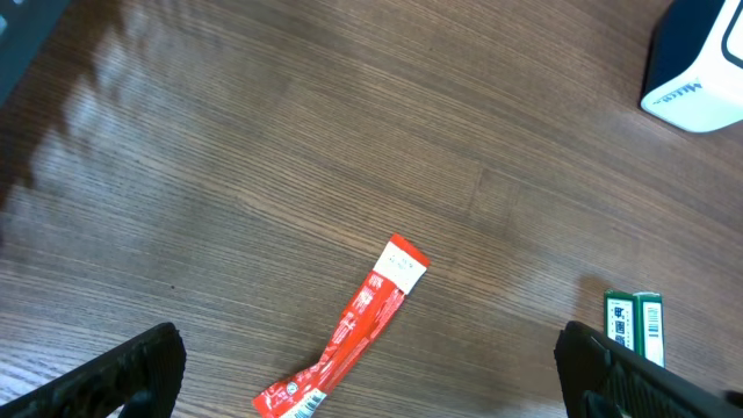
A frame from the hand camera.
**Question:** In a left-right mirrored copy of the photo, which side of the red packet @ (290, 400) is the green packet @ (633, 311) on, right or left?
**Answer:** left

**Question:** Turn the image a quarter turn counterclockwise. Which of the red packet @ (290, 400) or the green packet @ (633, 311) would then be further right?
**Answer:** the red packet

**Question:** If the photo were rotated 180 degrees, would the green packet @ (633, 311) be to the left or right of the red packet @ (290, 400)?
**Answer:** left

